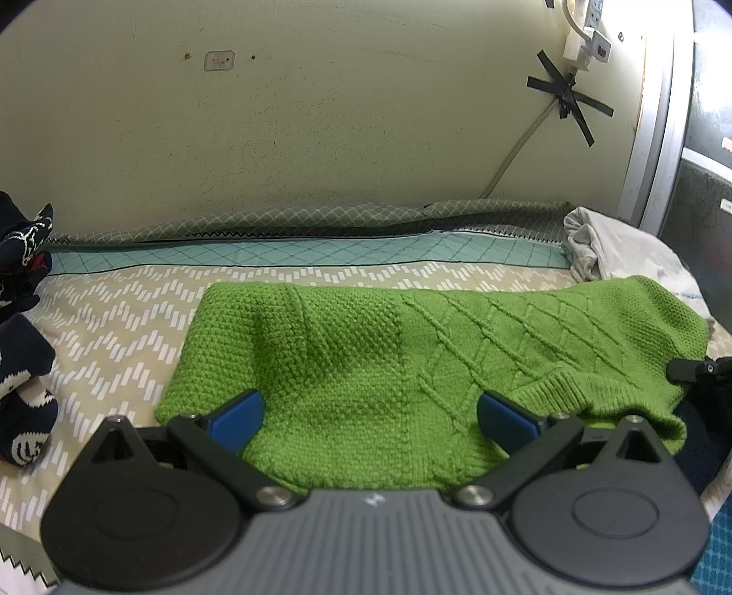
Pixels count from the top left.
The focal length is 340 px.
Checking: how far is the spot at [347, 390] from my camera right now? 14.4 centimetres.
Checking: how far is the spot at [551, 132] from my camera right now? 40.7 centimetres.
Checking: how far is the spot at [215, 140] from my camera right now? 30.7 centimetres.
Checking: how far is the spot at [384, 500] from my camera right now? 6.0 centimetres.
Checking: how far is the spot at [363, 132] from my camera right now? 35.2 centimetres.
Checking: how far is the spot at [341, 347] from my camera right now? 14.7 centimetres.
